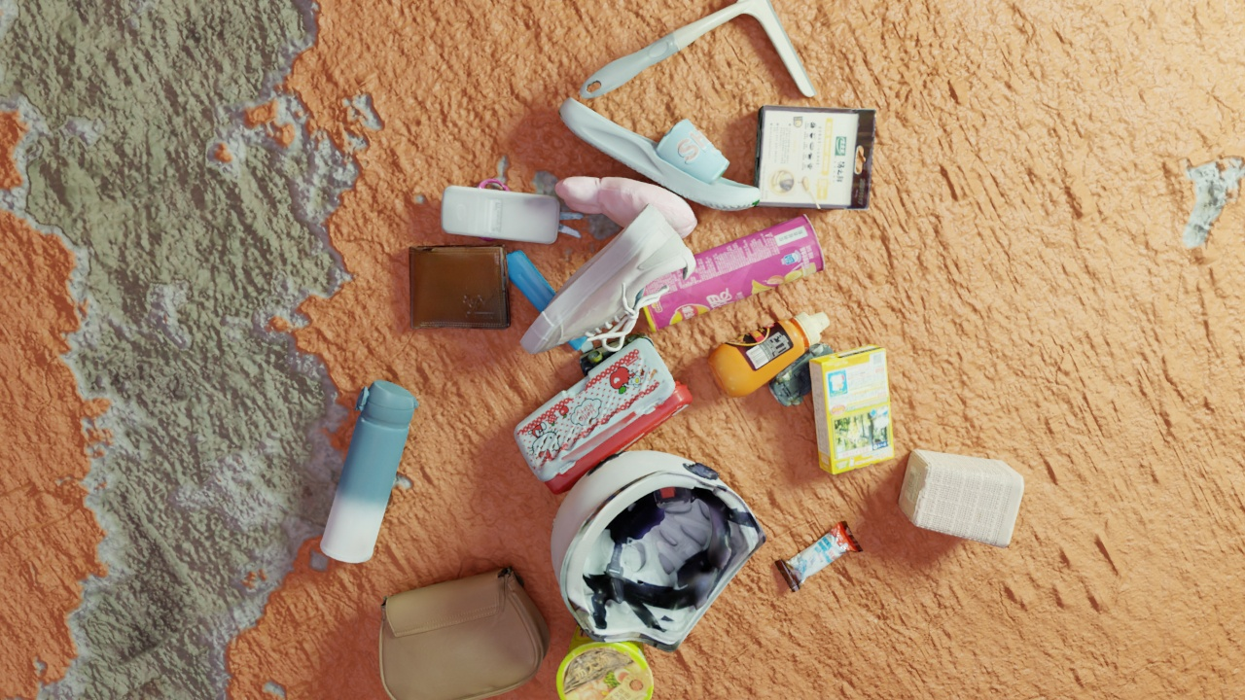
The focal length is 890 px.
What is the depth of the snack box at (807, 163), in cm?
101.3
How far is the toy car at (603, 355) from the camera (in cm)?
106.0
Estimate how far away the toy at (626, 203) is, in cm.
99.5
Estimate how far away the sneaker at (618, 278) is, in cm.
97.9
